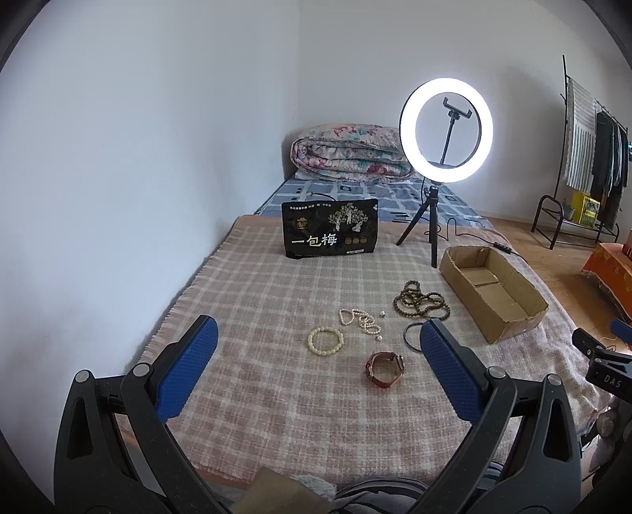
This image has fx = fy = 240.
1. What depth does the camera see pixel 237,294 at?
Pixel 237,294 sits about 48.3 cm away.
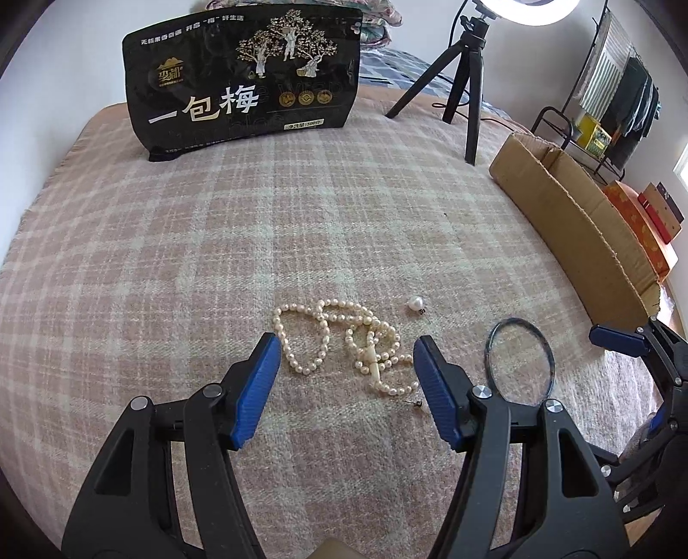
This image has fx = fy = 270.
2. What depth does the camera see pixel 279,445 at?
Pixel 279,445 sits about 10.2 cm away.
